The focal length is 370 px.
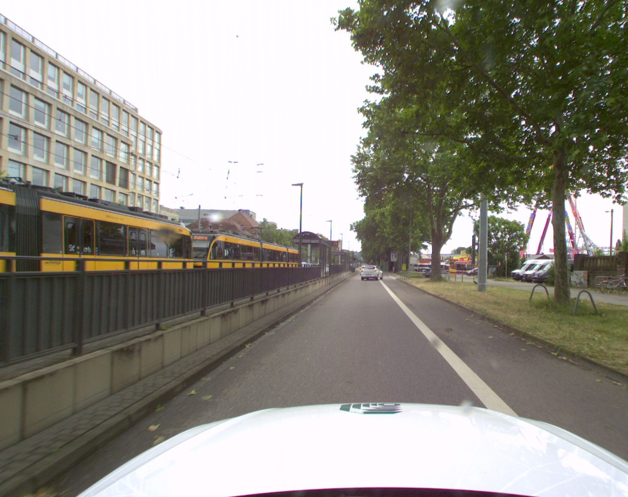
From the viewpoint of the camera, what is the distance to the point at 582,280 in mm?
22958

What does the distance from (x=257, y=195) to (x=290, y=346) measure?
1677 cm

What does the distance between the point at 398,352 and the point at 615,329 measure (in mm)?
4918

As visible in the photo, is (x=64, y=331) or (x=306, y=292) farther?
(x=306, y=292)

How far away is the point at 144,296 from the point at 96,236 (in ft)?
42.0

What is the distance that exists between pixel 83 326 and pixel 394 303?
38.6ft

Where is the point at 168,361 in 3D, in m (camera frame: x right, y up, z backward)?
(-1.95, -1.55, -5.40)

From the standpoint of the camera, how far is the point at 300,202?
57.1 feet

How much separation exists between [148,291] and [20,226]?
10524mm

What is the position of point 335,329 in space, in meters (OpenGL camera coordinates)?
(0.55, -1.89, -8.69)

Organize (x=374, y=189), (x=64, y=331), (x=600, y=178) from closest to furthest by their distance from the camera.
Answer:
(x=64, y=331) < (x=600, y=178) < (x=374, y=189)

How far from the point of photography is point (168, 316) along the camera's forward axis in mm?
5701

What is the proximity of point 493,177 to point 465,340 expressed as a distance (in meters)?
11.2

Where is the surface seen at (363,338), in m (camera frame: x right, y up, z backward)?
(1.05, -1.83, -7.51)

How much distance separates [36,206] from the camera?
1361cm

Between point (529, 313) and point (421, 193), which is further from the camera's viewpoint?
point (421, 193)

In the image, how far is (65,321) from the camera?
3844mm

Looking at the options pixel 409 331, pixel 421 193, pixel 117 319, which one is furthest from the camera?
pixel 421 193

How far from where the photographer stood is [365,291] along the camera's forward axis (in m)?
20.9

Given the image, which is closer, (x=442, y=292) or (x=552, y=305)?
(x=552, y=305)

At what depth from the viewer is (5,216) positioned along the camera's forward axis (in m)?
12.2

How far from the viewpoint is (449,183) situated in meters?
15.1

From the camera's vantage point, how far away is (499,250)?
52.2 meters
